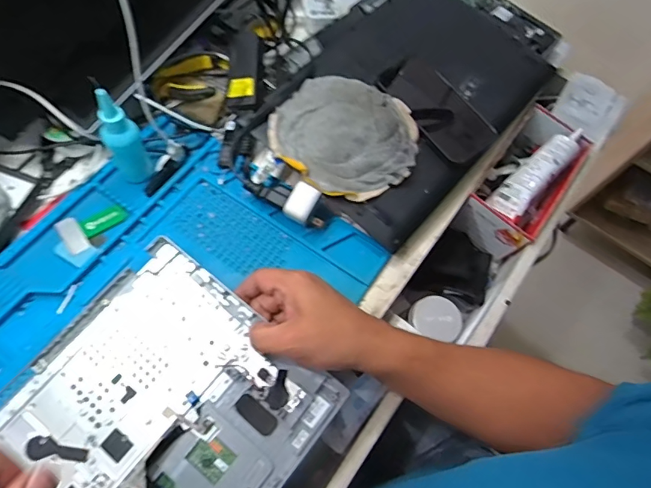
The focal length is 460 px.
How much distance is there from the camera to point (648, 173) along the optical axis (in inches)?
43.66

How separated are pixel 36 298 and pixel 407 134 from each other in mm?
427

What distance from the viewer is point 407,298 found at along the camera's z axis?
57.7 centimetres

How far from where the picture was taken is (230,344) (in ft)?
1.397

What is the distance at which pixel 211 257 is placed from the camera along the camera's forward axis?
0.489m

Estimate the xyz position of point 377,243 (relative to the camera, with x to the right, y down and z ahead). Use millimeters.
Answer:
(57, 0, 503)

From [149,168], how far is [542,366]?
1.483 feet

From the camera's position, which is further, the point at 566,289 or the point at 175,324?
the point at 566,289

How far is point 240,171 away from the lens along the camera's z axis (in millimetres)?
530

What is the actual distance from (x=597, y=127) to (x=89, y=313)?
0.672 m

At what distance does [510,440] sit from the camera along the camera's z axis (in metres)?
0.386

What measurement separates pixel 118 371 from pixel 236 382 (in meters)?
0.106

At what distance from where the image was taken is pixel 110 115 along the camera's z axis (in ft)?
1.434

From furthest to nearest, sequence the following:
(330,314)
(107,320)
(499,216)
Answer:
1. (499,216)
2. (107,320)
3. (330,314)

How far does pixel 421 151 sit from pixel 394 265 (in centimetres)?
13.4

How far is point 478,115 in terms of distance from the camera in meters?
0.547

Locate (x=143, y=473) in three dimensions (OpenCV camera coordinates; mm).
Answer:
(-151, 191, 384)

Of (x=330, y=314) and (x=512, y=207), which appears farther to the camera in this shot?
(x=512, y=207)

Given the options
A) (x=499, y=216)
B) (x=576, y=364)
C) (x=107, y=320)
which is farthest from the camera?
(x=576, y=364)

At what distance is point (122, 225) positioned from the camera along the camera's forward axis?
0.492 meters

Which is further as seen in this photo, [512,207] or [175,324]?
[512,207]

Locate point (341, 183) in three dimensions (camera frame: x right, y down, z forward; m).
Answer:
(0.017, -0.065, 0.494)

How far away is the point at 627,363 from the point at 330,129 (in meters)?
1.155
